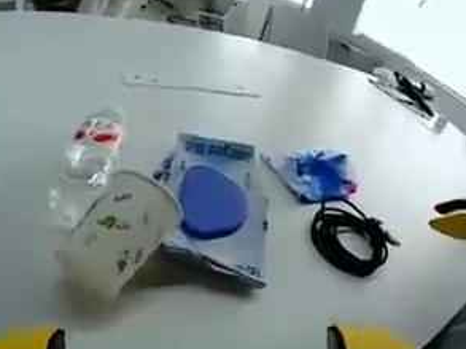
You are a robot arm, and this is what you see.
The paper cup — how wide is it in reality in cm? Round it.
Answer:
5 centimetres
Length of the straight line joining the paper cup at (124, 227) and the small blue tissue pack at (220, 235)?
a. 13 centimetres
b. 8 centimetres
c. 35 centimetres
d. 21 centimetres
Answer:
a
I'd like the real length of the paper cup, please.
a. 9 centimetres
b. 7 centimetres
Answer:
a
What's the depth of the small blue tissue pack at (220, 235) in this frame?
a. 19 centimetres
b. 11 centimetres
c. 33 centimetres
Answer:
c
